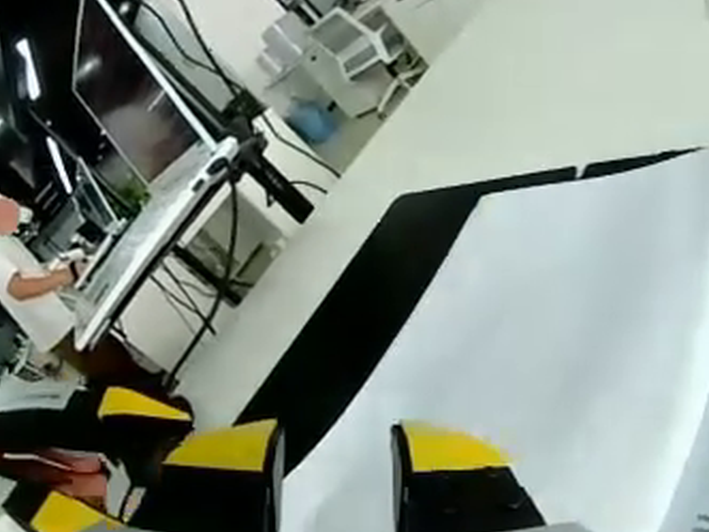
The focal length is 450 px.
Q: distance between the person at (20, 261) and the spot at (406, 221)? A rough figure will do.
Around 2202mm.
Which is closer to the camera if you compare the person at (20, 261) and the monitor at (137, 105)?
The monitor.
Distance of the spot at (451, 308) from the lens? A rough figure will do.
Around 248mm.
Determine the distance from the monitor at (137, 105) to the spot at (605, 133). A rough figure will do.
Around 484mm.
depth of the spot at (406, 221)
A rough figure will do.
Around 359mm.
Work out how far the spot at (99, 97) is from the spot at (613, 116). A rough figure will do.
Around 621mm.
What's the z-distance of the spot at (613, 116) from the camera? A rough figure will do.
Around 254mm.
